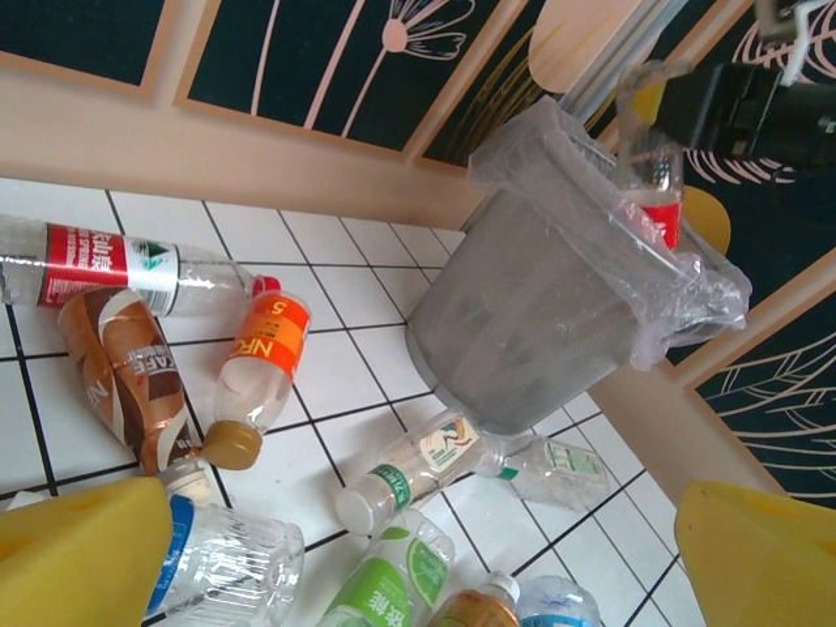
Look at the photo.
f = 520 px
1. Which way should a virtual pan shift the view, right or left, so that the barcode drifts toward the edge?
Right.
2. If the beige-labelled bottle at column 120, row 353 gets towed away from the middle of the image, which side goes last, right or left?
Right.
